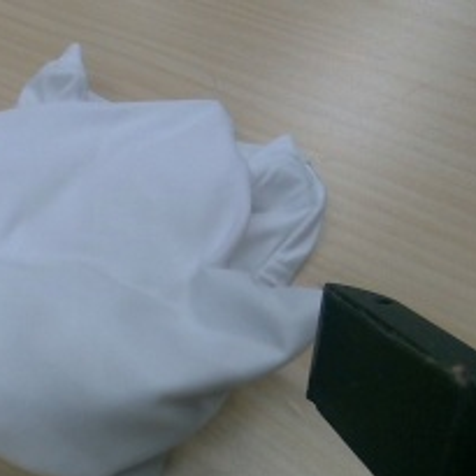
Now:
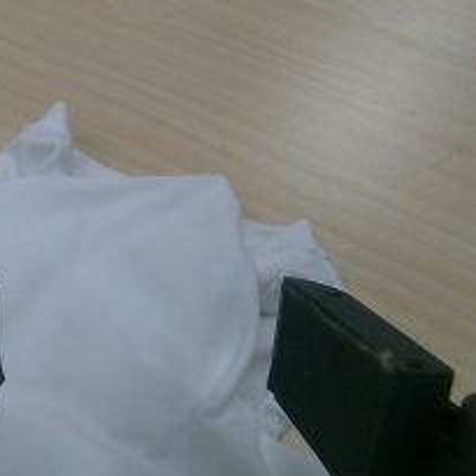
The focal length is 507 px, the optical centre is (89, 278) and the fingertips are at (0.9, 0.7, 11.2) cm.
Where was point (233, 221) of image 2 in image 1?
[226, 134]
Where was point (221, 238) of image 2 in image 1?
[217, 148]
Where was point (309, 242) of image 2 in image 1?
[292, 149]
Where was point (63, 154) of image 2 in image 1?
[80, 83]
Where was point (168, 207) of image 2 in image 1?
[169, 124]
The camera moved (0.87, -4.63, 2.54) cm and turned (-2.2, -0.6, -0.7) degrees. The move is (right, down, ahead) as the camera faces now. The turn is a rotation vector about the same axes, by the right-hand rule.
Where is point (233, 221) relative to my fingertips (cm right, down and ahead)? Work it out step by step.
Same point in image 1: (226, 134)
Lens distortion: small
With the camera's turn undone = (226, 134) rotated by (2.2, 0.6, 0.7) degrees = (235, 114)
Shift in y = 114 − 221 = -107 px
Pixels from centre = 114 − 278 = -164 px
Depth = (focal length × move down − pixels from centre × move ahead) / shift = (507 × (-4.63) − (-164) × 2.54) / (-107) = (-2347.41 − (-416.56)) / (-107) = -1930.85 / (-107) = 18.0 cm
Right of the camera = (x − centre x) × depth / focal length = (233 − 89) × 18.0 / 507 = 5.1 cm
Down from the camera = (y − centre y) × depth / focal length = (221 − 278) × 18.0 / 507 = -2.0 cm
Offset = (right, down, depth) − fingertips = (5.1, -2.0, 18.0) − (0.9, 0.7, 11.2) = (4.2, -2.7, 6.8) cm
Between the fingers? no
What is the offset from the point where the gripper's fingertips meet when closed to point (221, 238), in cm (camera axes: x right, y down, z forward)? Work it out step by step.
Same point in image 1: (217, 148)
Lens distortion: small
With the camera's turn undone = (217, 148) rotated by (2.2, 0.6, 0.7) degrees = (226, 128)
Shift in y = 128 − 238 = -110 px
Pixels from centre = 128 − 278 = -150 px
Depth = (focal length × move down − pixels from centre × move ahead) / shift = (507 × (-4.63) − (-150) × 2.54) / (-110) = (-2347.41 − (-381)) / (-110) = -1966.41 / (-110) = 17.9 cm
Right of the camera = (x − centre x) × depth / focal length = (221 − 89) × 17.9 / 507 = 4.7 cm
Down from the camera = (y − centre y) × depth / focal length = (238 − 278) × 17.9 / 507 = -1.4 cm
Offset = (right, down, depth) − fingertips = (4.7, -1.4, 17.9) − (0.9, 0.7, 11.2) = (3.8, -2.1, 6.7) cm
Between the fingers? no
